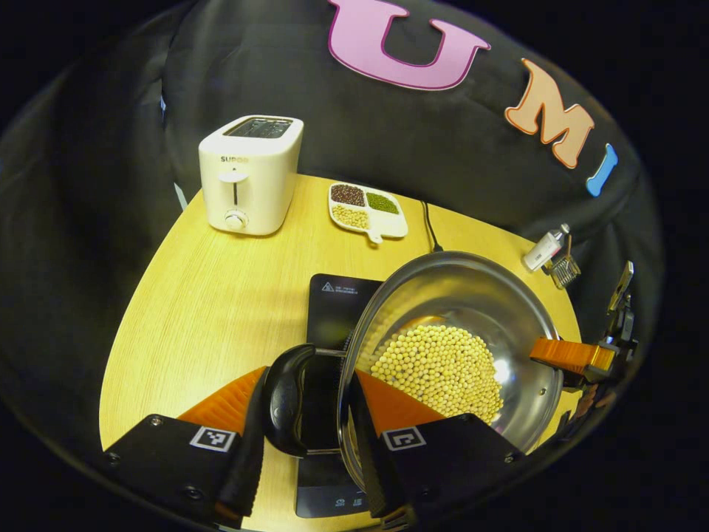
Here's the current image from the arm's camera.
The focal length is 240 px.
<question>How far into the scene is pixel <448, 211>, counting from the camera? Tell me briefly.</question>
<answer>I'd estimate 57.5 cm.</answer>
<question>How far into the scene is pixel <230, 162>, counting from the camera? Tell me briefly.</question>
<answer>I'd estimate 23.3 cm.</answer>
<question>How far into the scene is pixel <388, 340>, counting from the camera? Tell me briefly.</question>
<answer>I'd estimate 19.7 cm.</answer>
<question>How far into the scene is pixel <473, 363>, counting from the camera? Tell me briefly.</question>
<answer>I'd estimate 20.9 cm.</answer>
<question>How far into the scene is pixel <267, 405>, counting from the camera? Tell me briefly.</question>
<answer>I'd estimate 9.2 cm.</answer>
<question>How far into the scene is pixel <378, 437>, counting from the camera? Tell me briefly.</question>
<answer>I'd estimate 6.6 cm.</answer>
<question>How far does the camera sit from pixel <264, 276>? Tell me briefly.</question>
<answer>It's about 28.7 cm away.</answer>
